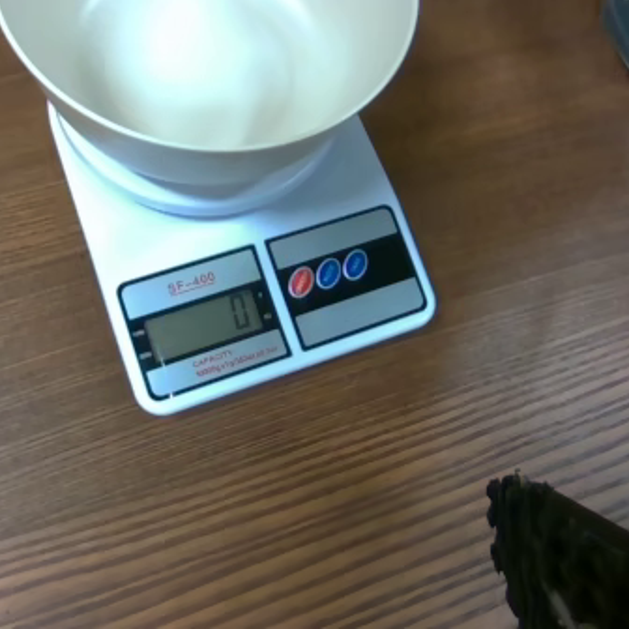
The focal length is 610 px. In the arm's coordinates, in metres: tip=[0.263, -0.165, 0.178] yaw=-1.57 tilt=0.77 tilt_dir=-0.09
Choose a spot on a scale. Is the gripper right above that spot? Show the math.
Scale: pixel (264, 276)
Where the gripper would land: (186, 496)
Offset right in the image ≈ 0.034 m
Offset up in the image ≈ 0.099 m
Image right, in the arm's axes = (cos(yaw), sin(yaw)) = (cos(-1.57), sin(-1.57)) = (0.001, -1.000)
Image up, in the arm's axes = (-sin(yaw), cos(yaw)) = (1.000, 0.001)
Move = offset right · image right + offset up · image up = 0.034 · (0.001, -1.000) + 0.099 · (1.000, 0.001) = (0.099, -0.034) m
Goal = tip + move = (0.263, -0.165) + (0.099, -0.034) = (0.362, -0.199) m
Length of the move = √(0.099² + (-0.034)²) = 0.105 m
Lined up (within 0.02 m)? 0.105 ≥ 0.02, so no
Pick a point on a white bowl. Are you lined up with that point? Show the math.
White bowl: pixel (206, 58)
Where the gripper would land: (186, 496)
Offset right in the image ≈ 0.003 m
Offset up in the image ≈ 0.201 m
Image right, in the arm's axes = (cos(yaw), sin(yaw)) = (cos(-1.57), sin(-1.57)) = (0.001, -1.000)
Image up, in the arm's axes = (-sin(yaw), cos(yaw)) = (1.000, 0.001)
Move = offset right · image right + offset up · image up = 0.003 · (0.001, -1.000) + 0.201 · (1.000, 0.001) = (0.201, -0.003) m
Goal = tip + move = (0.263, -0.165) + (0.201, -0.003) = (0.464, -0.168) m
Length of the move = √(0.201² + (-0.003)²) = 0.201 m
Lined up (within 0.02 m)? 0.201 ≥ 0.02, so no
